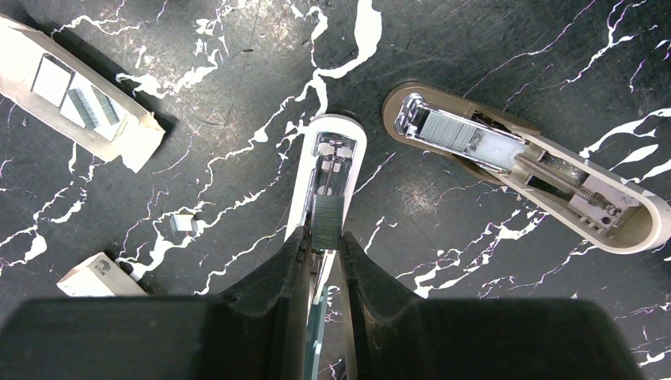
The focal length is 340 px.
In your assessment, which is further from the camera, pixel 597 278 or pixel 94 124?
pixel 597 278

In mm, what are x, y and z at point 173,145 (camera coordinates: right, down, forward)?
(-80, -25, 175)

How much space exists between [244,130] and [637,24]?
17.8 cm

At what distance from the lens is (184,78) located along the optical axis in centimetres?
15.8

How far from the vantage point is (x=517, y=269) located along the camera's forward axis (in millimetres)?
209

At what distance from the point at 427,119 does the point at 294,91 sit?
6.2 cm

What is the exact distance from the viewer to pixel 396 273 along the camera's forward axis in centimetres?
21.3

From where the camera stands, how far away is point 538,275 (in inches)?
8.27

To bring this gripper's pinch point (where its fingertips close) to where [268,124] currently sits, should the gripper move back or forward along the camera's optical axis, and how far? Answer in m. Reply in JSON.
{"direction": "forward", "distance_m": 0.018}

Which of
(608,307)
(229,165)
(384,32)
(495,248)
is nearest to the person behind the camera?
(384,32)

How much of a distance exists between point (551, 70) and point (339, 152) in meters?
0.101

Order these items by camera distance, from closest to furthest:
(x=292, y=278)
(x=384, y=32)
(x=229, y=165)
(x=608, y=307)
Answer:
(x=292, y=278) → (x=384, y=32) → (x=229, y=165) → (x=608, y=307)

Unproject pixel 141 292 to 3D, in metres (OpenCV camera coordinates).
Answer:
(-0.123, 0.065, 0.221)

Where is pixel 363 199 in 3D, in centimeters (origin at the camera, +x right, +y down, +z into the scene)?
(1.9, 0.4, 18.7)

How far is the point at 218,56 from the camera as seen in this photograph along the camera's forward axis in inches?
6.01

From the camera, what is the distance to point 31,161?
0.181 metres

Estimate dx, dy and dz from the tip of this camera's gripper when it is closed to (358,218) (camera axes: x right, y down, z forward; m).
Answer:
(0.019, -0.003, 0.044)

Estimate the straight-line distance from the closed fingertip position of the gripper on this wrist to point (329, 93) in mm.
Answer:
65

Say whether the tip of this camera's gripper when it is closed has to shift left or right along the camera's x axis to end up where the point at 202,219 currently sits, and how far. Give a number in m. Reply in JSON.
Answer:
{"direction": "left", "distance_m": 0.070}

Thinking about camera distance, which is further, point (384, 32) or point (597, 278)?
point (597, 278)

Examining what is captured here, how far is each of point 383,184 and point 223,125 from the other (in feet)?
0.286

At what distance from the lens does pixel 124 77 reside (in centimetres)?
15.8

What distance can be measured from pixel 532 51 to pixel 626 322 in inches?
8.02

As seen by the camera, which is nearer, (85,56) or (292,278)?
(292,278)

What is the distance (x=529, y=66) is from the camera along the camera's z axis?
0.495 ft

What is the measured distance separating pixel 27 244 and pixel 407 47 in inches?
9.82

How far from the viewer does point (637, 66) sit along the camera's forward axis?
149 mm
